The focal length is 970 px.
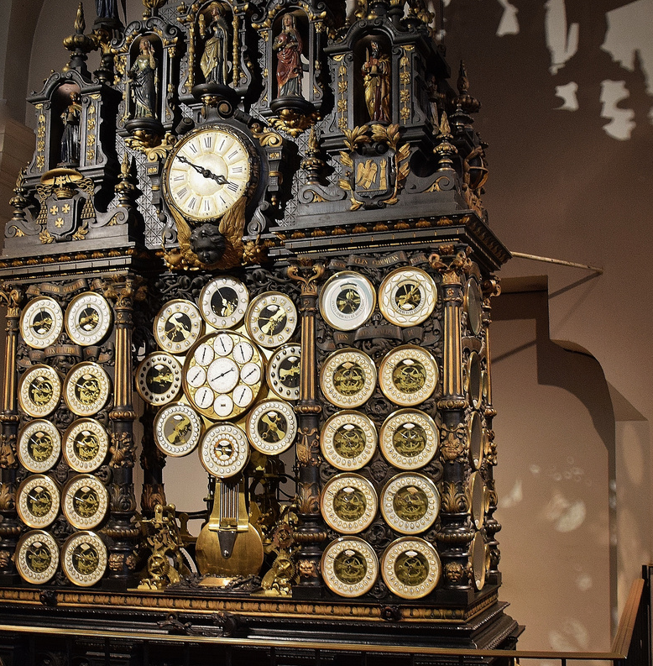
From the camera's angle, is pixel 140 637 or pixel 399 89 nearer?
pixel 140 637

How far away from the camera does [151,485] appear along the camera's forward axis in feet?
21.0

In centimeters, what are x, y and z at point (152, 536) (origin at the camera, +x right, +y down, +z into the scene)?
(-110, 129, 612)

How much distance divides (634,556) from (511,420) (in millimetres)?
1532

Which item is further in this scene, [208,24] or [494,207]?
[494,207]

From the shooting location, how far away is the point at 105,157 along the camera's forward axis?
6.36m

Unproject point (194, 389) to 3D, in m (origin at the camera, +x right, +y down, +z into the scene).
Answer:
(-0.82, 0.35, 6.01)

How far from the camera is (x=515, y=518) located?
8012mm

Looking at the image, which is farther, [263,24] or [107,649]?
[263,24]

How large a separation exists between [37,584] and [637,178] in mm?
5147

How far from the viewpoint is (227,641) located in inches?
173

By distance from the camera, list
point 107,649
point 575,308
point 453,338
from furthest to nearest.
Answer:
point 575,308, point 453,338, point 107,649

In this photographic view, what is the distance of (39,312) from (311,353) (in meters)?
1.92

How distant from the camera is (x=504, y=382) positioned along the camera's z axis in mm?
8208

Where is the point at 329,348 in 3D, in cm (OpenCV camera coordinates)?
(2, 9, 558)

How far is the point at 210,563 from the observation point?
5.92 metres

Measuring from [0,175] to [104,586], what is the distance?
4214 mm

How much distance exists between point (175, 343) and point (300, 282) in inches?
38.4

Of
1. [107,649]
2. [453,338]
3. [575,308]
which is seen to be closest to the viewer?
[107,649]

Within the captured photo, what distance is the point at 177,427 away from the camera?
6.03m

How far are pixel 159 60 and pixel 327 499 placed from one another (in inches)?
121

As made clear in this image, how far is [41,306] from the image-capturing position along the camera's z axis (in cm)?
630

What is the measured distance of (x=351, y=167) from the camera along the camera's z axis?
575 centimetres
